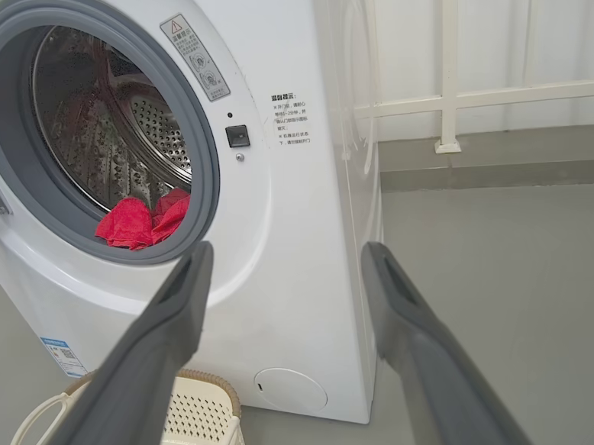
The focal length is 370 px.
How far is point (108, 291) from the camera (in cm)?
54.8
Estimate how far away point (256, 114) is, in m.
0.349
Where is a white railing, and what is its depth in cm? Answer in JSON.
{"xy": [453, 99], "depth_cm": 99.5}
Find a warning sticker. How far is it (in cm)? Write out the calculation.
Position in the image: (179, 30)
Endpoints: (170, 19), (222, 96)
Apparent size = sqrt((222 - 170)**2 + (96 - 19)**2) = 93 px
Actual size ~ 8.1 cm
Distance from the camera = focal length * actual size / apparent size = 370 * 8.1 / 93 = 32.2 cm
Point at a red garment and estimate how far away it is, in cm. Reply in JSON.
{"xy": [127, 229], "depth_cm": 52.0}
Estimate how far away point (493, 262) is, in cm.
76.2
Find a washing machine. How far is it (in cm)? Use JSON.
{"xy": [101, 27], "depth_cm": 34.5}
